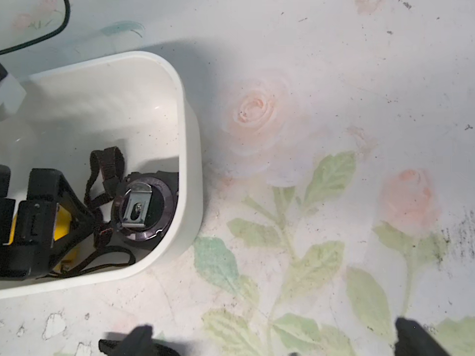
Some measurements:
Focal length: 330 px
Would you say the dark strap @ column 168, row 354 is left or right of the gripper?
left
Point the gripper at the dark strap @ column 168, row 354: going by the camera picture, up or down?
down
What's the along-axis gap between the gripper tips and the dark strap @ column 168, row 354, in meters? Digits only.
0.097
